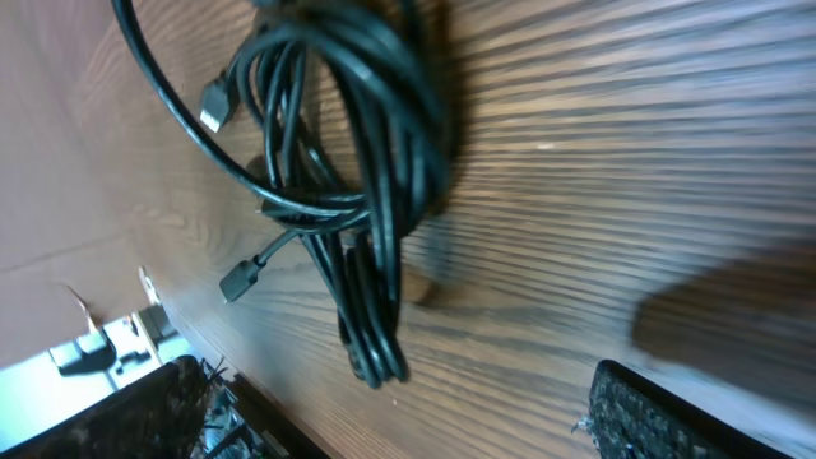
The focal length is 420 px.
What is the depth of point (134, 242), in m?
0.700
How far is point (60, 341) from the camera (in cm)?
69.2
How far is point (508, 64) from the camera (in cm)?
9.9
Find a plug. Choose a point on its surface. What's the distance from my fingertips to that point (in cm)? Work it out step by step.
Where the fingertips would meet: pixel (403, 379), depth ≈ 9.5 cm
Plug: pixel (219, 94), depth ≈ 20.1 cm
Ahead = object depth − fingertip depth = 20.1 − 9.5 = 10.6 cm
Right of the fingertips ≈ -9.0 cm
Down from the fingertips ≈ -9.9 cm
Straight-line distance = √(ahead² + right² + down²) = √(10.6² + (-9.0)² + (-9.9)²) = 17.1 cm
